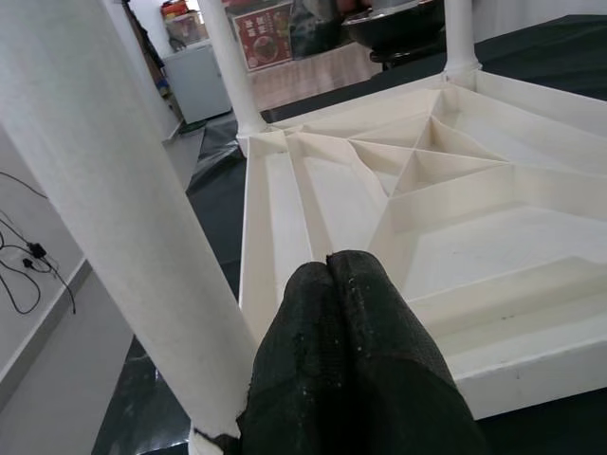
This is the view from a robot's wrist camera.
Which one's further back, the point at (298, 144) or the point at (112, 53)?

The point at (298, 144), I'd say.

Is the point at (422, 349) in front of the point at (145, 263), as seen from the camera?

yep

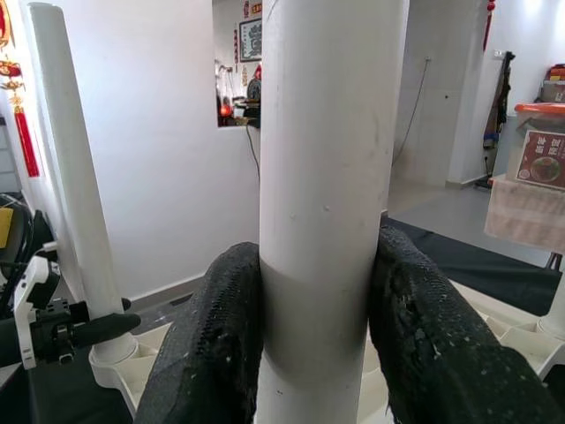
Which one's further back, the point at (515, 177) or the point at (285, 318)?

The point at (515, 177), I'd say.

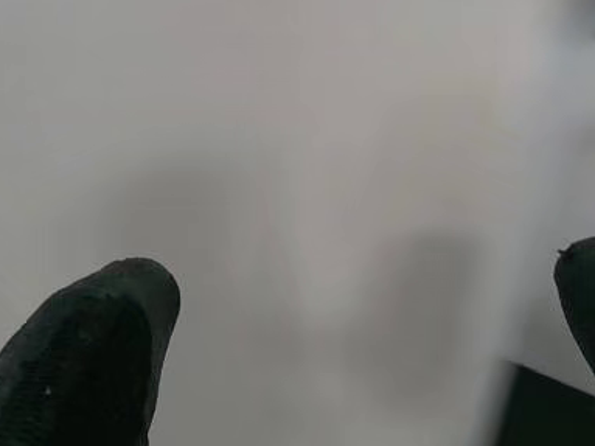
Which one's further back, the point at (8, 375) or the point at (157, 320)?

The point at (157, 320), I'd say.

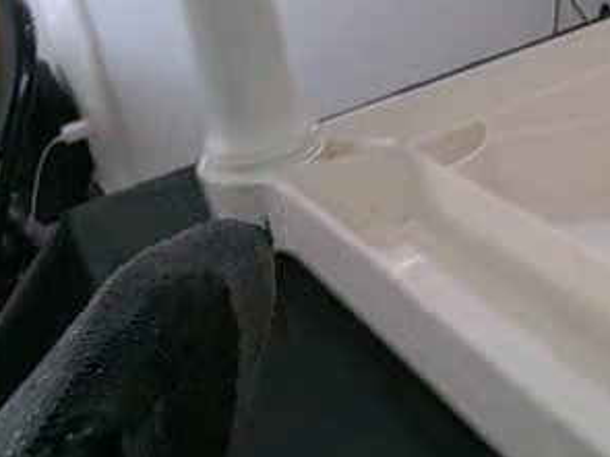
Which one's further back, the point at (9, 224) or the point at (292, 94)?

The point at (9, 224), I'd say.

